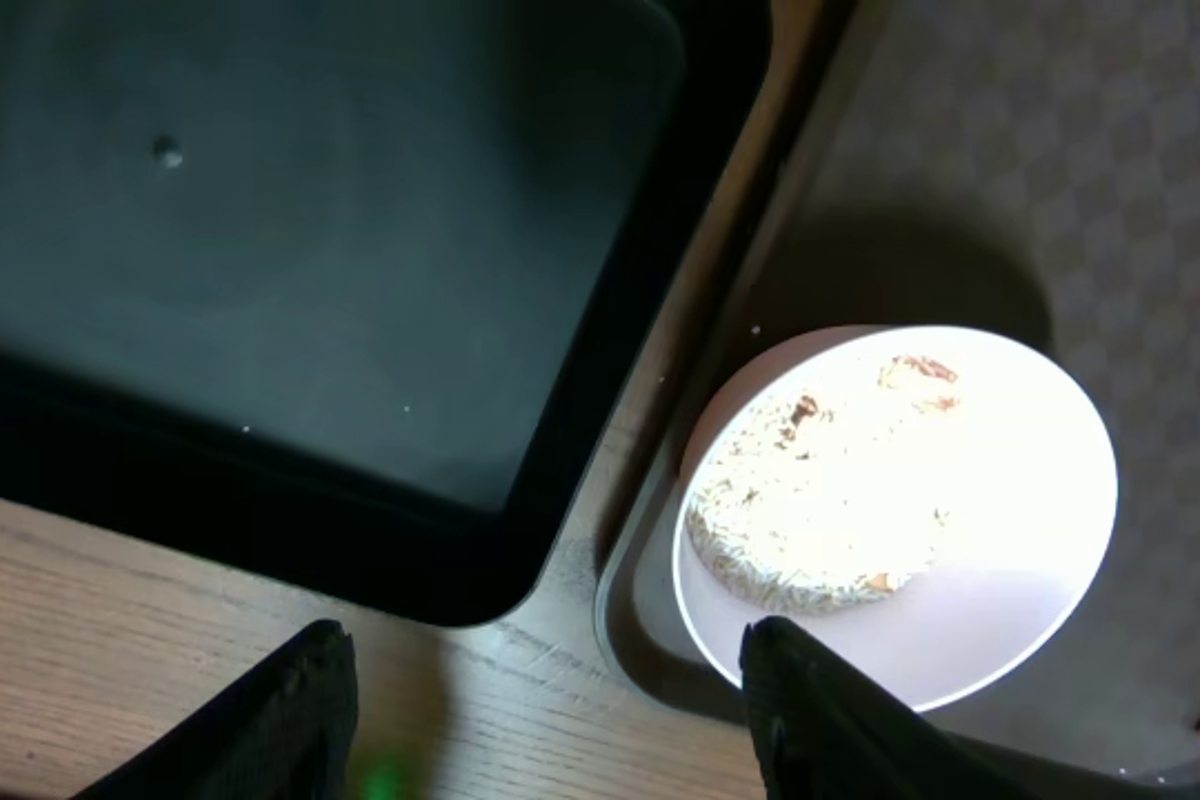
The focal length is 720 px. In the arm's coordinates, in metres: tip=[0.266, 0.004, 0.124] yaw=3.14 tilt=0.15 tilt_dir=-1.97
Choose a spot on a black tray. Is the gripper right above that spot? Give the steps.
Black tray: at (258, 241)
Spot straight below the gripper: (515, 373)
Gap right in the image ≈ -0.074 m
Gap up in the image ≈ 0.040 m
Image right, in the arm's axes = (cos(yaw), sin(yaw)) = (cos(3.14), sin(3.14)) = (-1.000, 0.002)
Image up, in the arm's axes = (-sin(yaw), cos(yaw)) = (-0.002, -1.000)
Move = gap right × image right + gap up × image up = -0.074 × (-1.000, 0.002) + 0.040 × (-0.002, -1.000) = (0.074, -0.040) m
Goal = tip + move = (0.266, 0.004) + (0.074, -0.040) = (0.340, -0.036) m
Distance to move = √(0.074² + (-0.040)²) = 0.084 m
Lined up (within 0.02 m)? 0.084 ≥ 0.02, so no
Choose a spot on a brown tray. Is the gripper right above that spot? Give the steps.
Brown tray: at (1107, 723)
Spot straight below the gripper: (515, 373)
Gap right in the image ≈ 0.232 m
Gap up in the image ≈ -0.144 m
Image right, in the arm's axes = (cos(yaw), sin(yaw)) = (cos(3.14), sin(3.14)) = (-1.000, 0.002)
Image up, in the arm's axes = (-sin(yaw), cos(yaw)) = (-0.002, -1.000)
Move = gap right × image right + gap up × image up = 0.232 × (-1.000, 0.002) + (-0.144) × (-0.002, -1.000) = (-0.232, 0.144) m
Goal = tip + move = (0.266, 0.004) + (-0.232, 0.144) = (0.034, 0.148) m
Distance to move = √((-0.232)² + 0.144²) = 0.273 m
Lined up (within 0.02 m)? 0.273 ≥ 0.02, so no
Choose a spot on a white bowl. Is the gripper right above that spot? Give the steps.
White bowl: at (934, 641)
Spot straight below the gripper: (515, 373)
Gap right in the image ≈ 0.122 m
Gap up in the image ≈ -0.070 m
Image right, in the arm's axes = (cos(yaw), sin(yaw)) = (cos(3.14), sin(3.14)) = (-1.000, 0.002)
Image up, in the arm's axes = (-sin(yaw), cos(yaw)) = (-0.002, -1.000)
Move = gap right × image right + gap up × image up = 0.122 × (-1.000, 0.002) + (-0.070) × (-0.002, -1.000) = (-0.122, 0.070) m
Goal = tip + move = (0.266, 0.004) + (-0.122, 0.070) = (0.144, 0.074) m
Distance to move = √((-0.122)² + 0.070²) = 0.141 m
Lined up (within 0.02 m)? 0.141 ≥ 0.02, so no
